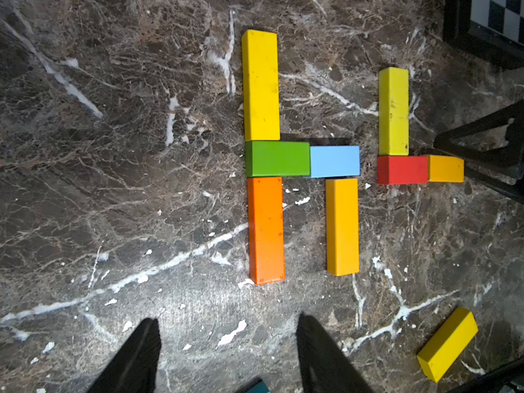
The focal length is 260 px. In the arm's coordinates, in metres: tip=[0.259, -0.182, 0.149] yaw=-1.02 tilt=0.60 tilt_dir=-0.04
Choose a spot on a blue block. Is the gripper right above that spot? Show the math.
Blue block: at (334, 161)
Going straight down, the gripper lands at: (168, 247)
Gap right in the image ≈ 0.159 m
Gap up in the image ≈ 0.069 m
Image right, in the arm's axes = (cos(yaw), sin(yaw)) = (cos(-1.02), sin(-1.02)) = (0.523, -0.852)
Image up, in the arm's axes = (-sin(yaw), cos(yaw)) = (0.852, 0.523)
Move = gap right * image right + gap up * image up = 0.159 * (0.523, -0.852) + 0.069 * (0.852, 0.523) = (0.142, -0.099) m
New position = tip + move = (0.259, -0.182) + (0.142, -0.099) = (0.401, -0.281) m
Distance to move = sqrt(0.142^2 + (-0.099)^2) = 0.173 m
Lined up (within 0.02 m)? 0.173 >= 0.02, so no
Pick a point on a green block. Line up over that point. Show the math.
Green block: at (274, 158)
Going straight down, the gripper lands at: (168, 247)
Gap right in the image ≈ 0.091 m
Gap up in the image ≈ 0.071 m
Image right, in the arm's axes = (cos(yaw), sin(yaw)) = (cos(-1.02), sin(-1.02)) = (0.523, -0.852)
Image up, in the arm's axes = (-sin(yaw), cos(yaw)) = (0.852, 0.523)
Move = gap right * image right + gap up * image up = 0.091 * (0.523, -0.852) + 0.071 * (0.852, 0.523) = (0.108, -0.040) m
New position = tip + move = (0.259, -0.182) + (0.108, -0.040) = (0.367, -0.222) m
Distance to move = sqrt(0.108^2 + (-0.040)^2) = 0.115 m
Lined up to begin with (within 0.02 m)? 0.115 >= 0.02, so no
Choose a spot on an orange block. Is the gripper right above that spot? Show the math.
Orange block: at (266, 187)
Going straight down, the gripper lands at: (168, 247)
Gap right in the image ≈ 0.083 m
Gap up in the image ≈ 0.046 m
Image right, in the arm's axes = (cos(yaw), sin(yaw)) = (cos(-1.02), sin(-1.02)) = (0.523, -0.852)
Image up, in the arm's axes = (-sin(yaw), cos(yaw)) = (0.852, 0.523)
Move = gap right * image right + gap up * image up = 0.083 * (0.523, -0.852) + 0.046 * (0.852, 0.523) = (0.083, -0.047) m
New position = tip + move = (0.259, -0.182) + (0.083, -0.047) = (0.342, -0.229) m
Distance to move = sqrt(0.083^2 + (-0.047)^2) = 0.095 m
Lined up (within 0.02 m)? 0.095 >= 0.02, so no
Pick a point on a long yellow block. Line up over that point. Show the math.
Long yellow block: at (459, 329)
Going straight down, the gripper lands at: (168, 247)
Gap right in the image ≈ 0.348 m
Gap up in the image ≈ -0.120 m
Image right, in the arm's axes = (cos(yaw), sin(yaw)) = (cos(-1.02), sin(-1.02)) = (0.523, -0.852)
Image up, in the arm's axes = (-sin(yaw), cos(yaw)) = (0.852, 0.523)
Move = gap right * image right + gap up * image up = 0.348 * (0.523, -0.852) + (-0.120) * (0.852, 0.523) = (0.080, -0.359) m
New position = tip + move = (0.259, -0.182) + (0.080, -0.359) = (0.339, -0.541) m
Distance to move = sqrt(0.080^2 + (-0.359)^2) = 0.368 m
Lined up to begin with (within 0.02 m)? 0.368 >= 0.02, so no
